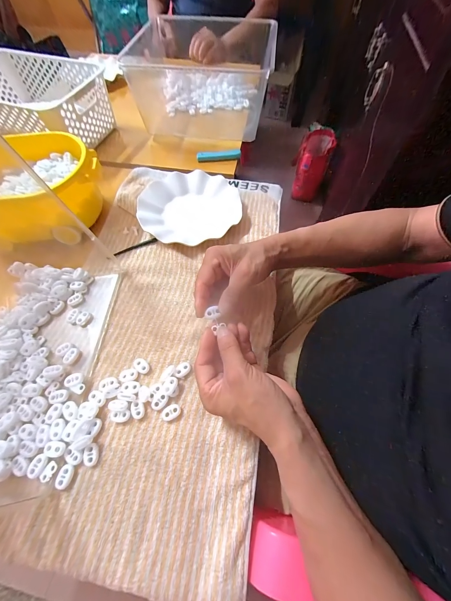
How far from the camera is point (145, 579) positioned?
0.744 ft

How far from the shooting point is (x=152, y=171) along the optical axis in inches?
20.43

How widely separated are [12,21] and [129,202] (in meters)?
2.195

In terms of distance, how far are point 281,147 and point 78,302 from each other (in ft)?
4.631

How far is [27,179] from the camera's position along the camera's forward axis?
0.405 meters

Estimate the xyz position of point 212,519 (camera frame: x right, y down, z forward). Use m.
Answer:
(-0.013, 0.224, 0.247)

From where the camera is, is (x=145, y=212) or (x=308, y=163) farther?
(x=308, y=163)

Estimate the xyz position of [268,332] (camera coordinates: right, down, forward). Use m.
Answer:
(0.061, 0.045, 0.341)

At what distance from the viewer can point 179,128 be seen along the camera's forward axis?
1.938 ft

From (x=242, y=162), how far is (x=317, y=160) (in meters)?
0.486

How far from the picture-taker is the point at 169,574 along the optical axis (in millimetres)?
228

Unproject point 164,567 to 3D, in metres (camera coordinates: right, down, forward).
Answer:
(-0.058, 0.256, 0.231)

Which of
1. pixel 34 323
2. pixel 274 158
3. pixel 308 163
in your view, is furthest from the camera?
pixel 274 158

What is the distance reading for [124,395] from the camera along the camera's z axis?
0.296 m

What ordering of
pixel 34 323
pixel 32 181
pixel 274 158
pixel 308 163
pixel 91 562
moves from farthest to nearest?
pixel 274 158, pixel 308 163, pixel 32 181, pixel 34 323, pixel 91 562

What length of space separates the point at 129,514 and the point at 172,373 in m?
0.144

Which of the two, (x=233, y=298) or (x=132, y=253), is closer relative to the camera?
(x=233, y=298)

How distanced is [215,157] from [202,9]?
989mm

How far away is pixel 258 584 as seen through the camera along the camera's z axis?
22.7 cm

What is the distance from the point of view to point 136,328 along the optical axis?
34.7 cm

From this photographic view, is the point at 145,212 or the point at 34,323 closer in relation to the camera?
the point at 34,323

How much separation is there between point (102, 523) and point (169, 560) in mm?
76

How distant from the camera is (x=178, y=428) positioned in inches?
11.27
